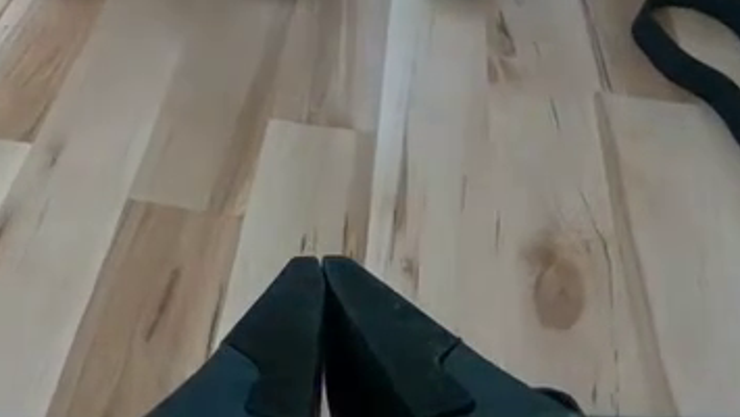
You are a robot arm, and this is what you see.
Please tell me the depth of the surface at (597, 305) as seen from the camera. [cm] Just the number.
23.9

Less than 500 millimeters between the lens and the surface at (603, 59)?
yes

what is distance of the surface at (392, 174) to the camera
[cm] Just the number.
26.0

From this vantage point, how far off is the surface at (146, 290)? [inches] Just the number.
8.5

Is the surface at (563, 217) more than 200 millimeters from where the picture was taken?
yes

